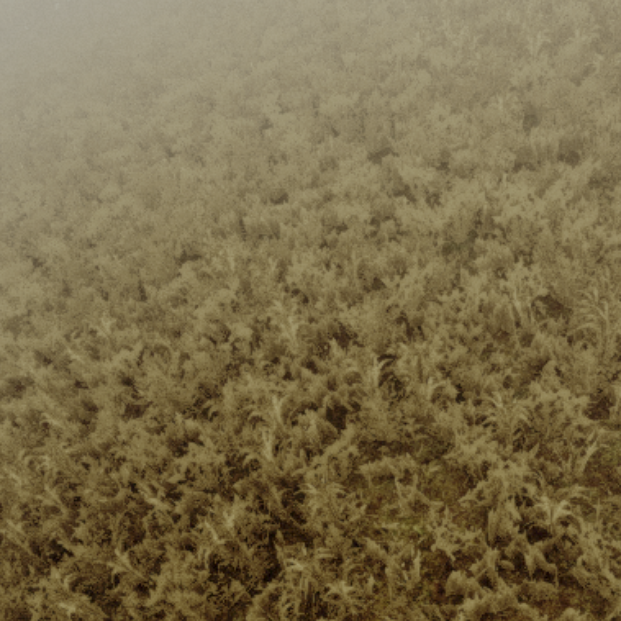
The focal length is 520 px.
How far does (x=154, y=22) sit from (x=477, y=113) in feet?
44.5

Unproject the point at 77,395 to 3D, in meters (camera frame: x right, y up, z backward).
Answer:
(-3.04, -1.11, -6.45)

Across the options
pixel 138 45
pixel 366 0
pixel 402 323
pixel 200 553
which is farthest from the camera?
pixel 138 45

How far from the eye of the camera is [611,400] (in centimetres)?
478

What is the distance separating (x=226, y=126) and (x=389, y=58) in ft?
10.3

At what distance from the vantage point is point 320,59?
11.4 m

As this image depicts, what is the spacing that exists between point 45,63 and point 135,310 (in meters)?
16.7

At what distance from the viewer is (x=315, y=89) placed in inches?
408

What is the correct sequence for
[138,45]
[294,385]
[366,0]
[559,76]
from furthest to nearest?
[138,45] > [366,0] > [559,76] > [294,385]

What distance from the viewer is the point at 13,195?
11280 mm

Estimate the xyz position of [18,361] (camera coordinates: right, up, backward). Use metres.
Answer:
(-4.14, -0.72, -6.97)

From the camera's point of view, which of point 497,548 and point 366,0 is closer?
point 497,548

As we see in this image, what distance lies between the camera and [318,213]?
744cm

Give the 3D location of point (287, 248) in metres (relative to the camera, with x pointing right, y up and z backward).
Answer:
(-0.34, 0.79, -6.95)

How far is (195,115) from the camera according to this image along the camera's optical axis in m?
11.6

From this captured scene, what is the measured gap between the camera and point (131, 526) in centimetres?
502

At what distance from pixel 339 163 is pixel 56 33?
20987mm

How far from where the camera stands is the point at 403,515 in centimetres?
435

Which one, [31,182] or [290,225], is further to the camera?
[31,182]

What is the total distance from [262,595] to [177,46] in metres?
15.2

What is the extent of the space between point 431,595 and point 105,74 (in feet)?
54.7

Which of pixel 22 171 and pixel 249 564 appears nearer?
pixel 249 564

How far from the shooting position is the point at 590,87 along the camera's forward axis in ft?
25.4
